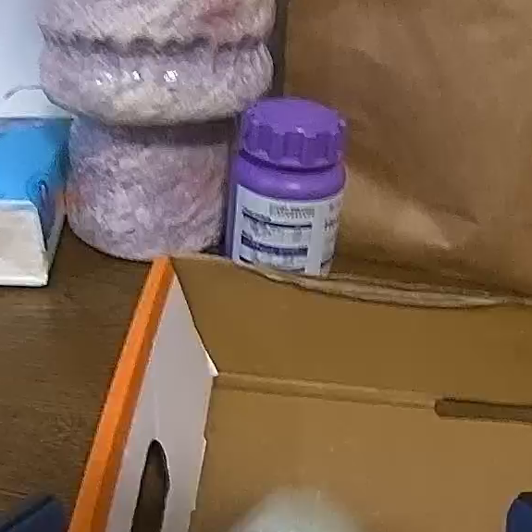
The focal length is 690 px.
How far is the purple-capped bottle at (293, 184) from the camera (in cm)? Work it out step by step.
Real span ≈ 5.9 cm
Edge pixels: (231, 175), (341, 192)
Span in the image = √((341 - 231)² + (192 - 175)²) = 111 px
Depth = focal length × real span / span in the image = 690 × 5.9 / 111 = 36.7 cm
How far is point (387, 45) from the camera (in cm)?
35.5
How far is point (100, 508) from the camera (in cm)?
18.3
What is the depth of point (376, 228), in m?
0.411
